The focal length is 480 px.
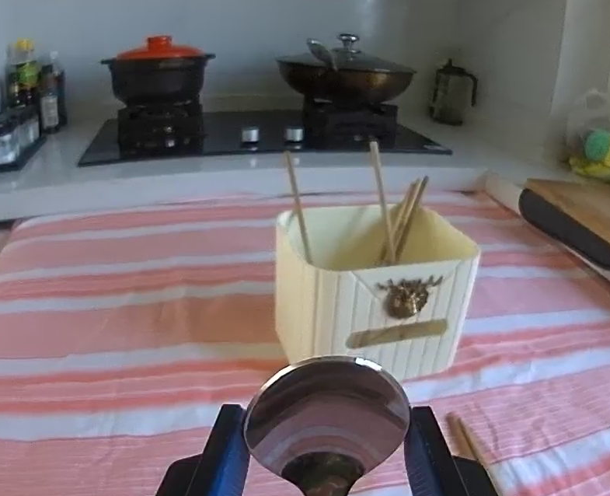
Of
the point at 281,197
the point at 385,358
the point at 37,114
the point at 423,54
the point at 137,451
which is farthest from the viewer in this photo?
the point at 423,54

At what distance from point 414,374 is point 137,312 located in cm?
29.9

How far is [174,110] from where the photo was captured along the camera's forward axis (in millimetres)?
979

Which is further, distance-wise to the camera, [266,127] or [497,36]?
[497,36]

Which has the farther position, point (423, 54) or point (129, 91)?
point (423, 54)

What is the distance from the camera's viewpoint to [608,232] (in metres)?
0.623

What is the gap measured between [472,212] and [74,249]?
0.666m

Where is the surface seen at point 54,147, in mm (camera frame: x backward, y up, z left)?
(-932, 230, 543)

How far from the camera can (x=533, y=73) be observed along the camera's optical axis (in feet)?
3.403

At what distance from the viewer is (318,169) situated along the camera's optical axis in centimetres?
83.0

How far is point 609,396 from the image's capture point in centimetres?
40.5

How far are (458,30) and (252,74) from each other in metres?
0.635

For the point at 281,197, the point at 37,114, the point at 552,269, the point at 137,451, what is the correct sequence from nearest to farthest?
the point at 137,451 < the point at 552,269 < the point at 281,197 < the point at 37,114

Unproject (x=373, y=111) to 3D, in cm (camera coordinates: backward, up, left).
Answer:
(-106.4, 31.4, -15.3)

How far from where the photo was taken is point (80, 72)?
3.723ft

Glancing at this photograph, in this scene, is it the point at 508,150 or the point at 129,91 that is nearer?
the point at 129,91

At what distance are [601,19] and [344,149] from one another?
739 mm

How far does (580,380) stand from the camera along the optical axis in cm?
42.9

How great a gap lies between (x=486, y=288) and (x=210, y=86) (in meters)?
0.977

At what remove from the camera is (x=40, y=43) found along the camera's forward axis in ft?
3.486

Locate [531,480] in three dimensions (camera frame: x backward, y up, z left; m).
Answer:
(-0.320, -0.182, -0.181)

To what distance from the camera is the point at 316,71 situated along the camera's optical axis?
0.959m
